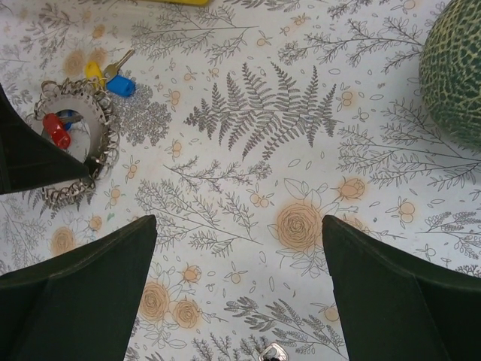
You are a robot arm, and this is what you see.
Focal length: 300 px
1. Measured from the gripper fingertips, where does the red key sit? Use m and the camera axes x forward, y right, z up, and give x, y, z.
(0.226, -0.239, 0.095)
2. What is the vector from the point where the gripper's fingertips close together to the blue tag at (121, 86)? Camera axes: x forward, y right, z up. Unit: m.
(0.198, -0.140, 0.135)
